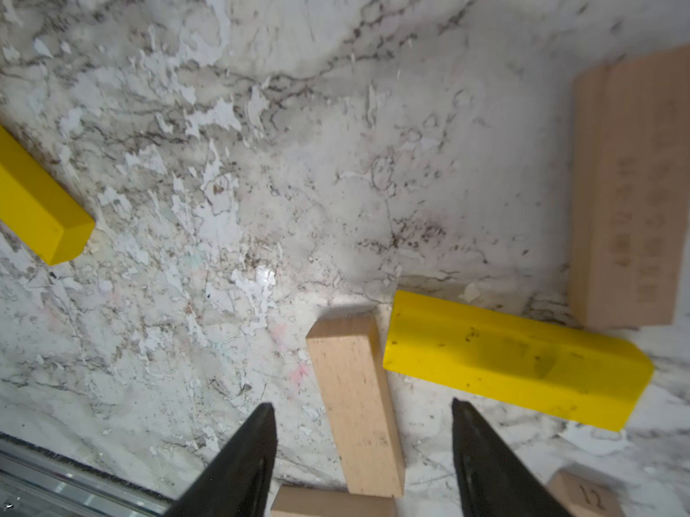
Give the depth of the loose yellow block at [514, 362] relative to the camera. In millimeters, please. 106 mm
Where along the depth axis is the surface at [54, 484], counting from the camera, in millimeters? 270 mm
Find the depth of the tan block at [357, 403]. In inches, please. 5 in
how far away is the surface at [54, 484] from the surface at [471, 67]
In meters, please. 0.43 m
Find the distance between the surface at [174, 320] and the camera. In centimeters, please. 17 cm
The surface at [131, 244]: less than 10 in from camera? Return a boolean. true
